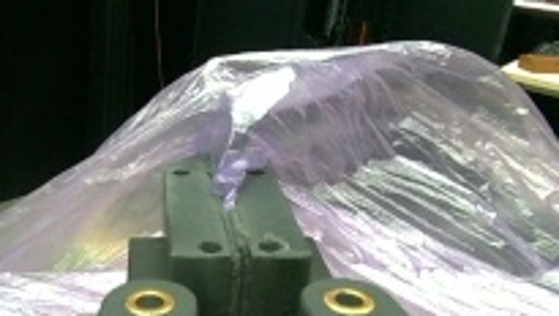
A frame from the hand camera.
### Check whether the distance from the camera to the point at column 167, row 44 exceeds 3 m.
nope

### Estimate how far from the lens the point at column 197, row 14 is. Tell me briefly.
Its depth is about 1.66 m.

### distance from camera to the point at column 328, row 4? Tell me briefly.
That's 2.14 m.

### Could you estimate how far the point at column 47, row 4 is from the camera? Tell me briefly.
1.50 m, roughly.

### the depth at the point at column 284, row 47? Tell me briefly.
I'd estimate 1.64 m.

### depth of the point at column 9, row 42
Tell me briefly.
I'd estimate 1.46 m.

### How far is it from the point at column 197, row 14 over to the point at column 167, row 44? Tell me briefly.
About 0.12 m apart.

